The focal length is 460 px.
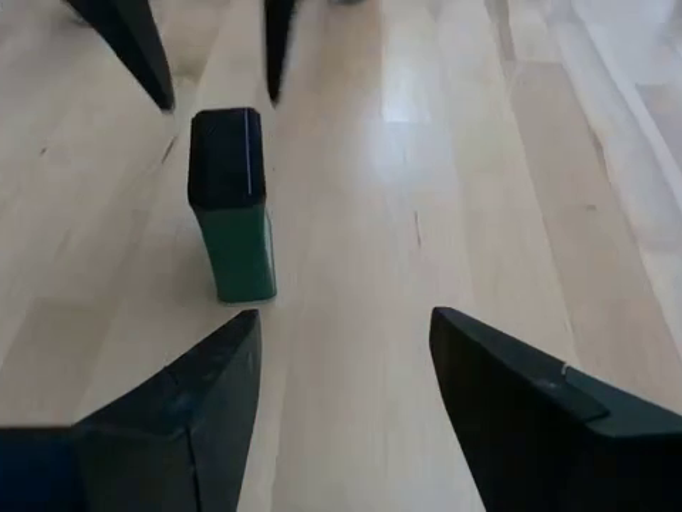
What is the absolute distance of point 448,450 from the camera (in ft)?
0.671

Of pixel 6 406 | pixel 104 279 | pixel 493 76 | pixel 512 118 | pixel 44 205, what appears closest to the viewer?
pixel 6 406

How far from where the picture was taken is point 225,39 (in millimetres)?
388

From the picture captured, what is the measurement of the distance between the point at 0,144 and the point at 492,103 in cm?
35.4

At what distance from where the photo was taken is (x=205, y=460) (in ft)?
0.210

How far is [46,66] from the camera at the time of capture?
1.173ft

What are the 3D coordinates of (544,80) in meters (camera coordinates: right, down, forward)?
(0.155, -0.134, 0.367)

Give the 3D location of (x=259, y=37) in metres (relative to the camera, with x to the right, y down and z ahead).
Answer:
(-0.071, -0.188, 0.391)

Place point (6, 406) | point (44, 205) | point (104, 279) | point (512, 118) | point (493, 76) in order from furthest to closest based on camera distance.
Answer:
point (493, 76)
point (512, 118)
point (44, 205)
point (104, 279)
point (6, 406)

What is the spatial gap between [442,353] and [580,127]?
299mm

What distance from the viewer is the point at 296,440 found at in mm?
202

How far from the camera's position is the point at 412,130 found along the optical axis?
32.7cm

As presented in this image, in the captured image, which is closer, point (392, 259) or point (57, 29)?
point (392, 259)

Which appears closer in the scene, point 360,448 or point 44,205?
point 360,448

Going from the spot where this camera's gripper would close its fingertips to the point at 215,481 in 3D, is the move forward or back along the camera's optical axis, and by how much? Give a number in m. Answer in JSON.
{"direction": "back", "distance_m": 0.041}

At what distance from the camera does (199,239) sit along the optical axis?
263 mm

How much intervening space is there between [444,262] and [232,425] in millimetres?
201

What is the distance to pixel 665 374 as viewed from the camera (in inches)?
9.13

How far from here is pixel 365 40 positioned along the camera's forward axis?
1.287ft

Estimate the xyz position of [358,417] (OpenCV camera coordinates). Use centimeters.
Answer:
(0.8, 7.3, 21.0)

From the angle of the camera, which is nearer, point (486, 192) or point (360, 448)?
point (360, 448)

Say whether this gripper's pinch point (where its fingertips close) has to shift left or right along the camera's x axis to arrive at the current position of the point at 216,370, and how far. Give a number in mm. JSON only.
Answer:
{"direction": "left", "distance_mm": 20}

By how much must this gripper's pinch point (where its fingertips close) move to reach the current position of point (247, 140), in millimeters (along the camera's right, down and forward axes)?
(-40, -68, 86)

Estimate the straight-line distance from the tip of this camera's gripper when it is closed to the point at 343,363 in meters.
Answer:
0.119

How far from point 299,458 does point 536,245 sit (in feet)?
0.577

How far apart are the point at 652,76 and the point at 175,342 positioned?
0.399 m

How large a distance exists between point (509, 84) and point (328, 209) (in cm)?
18.9
